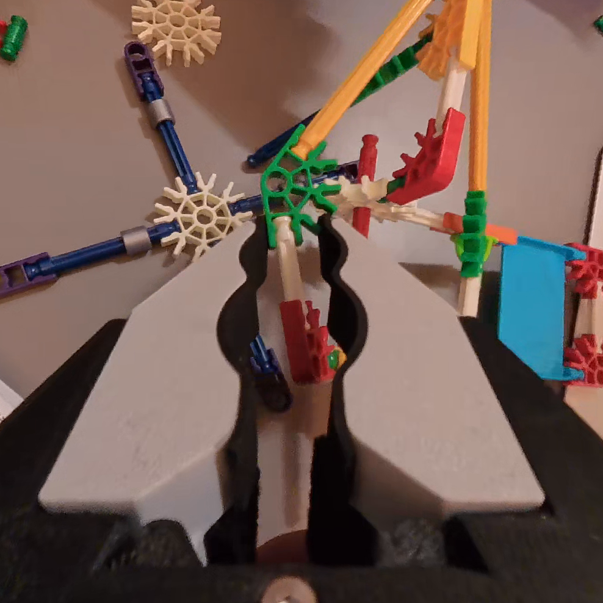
Seen from the camera, the loose white snowflake @ <176, 21> lies at a depth of 20.6 cm.
The image puts the surface at <486, 315> at a depth of 21.9 cm.
Along the camera's viewing axis, the surface at <5, 274> is 16.6 cm out.
The white snowflake hub @ <201, 213> has a depth from the camera of 19.4 cm.
For the surface at <586, 74> versus the red connector @ <303, 335>, the deeper object is the surface at <586, 74>.
A string stretched from the green connector @ <296, 187> to the white snowflake hub @ <201, 213> would measure 6.8 cm.
Straight-line distance, the loose white snowflake @ <176, 21> to the red connector @ <303, 335>: 15.9 cm.
